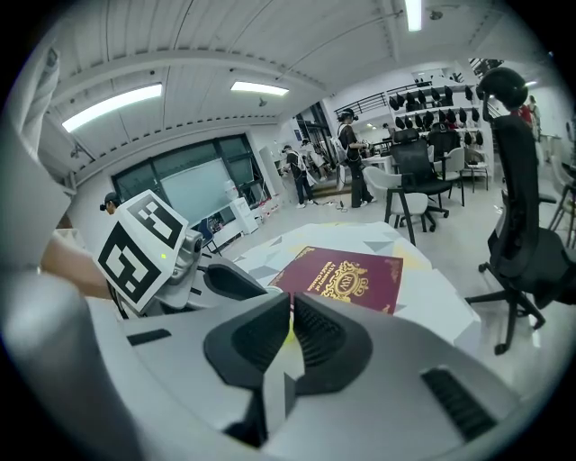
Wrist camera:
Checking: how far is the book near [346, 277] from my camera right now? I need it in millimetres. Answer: 213
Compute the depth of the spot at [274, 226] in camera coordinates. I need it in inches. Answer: 117.4
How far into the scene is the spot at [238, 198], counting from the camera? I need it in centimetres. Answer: 298.7
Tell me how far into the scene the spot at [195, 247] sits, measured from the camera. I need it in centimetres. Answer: 13.1
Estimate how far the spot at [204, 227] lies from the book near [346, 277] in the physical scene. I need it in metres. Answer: 2.866
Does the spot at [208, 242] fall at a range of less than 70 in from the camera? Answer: No
